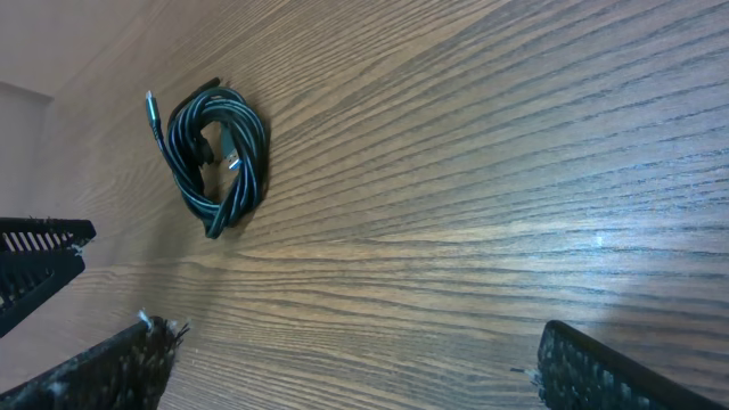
<question>The coil @ <253, 160>: how far in front of the fingers, along the direction the hand points? I need it in inches. Answer in a sentence.</question>
<answer>The fingertips would come level with the coil @ <253, 160> after a forward move of 8.0 in.</answer>
<question>how far sideways is the coil @ <253, 160> from the tool tip
I need it in inches. Answer in a sentence.</question>
<answer>In the left-right direction, the coil @ <253, 160> is displaced from the claw by 3.4 in to the left.</answer>
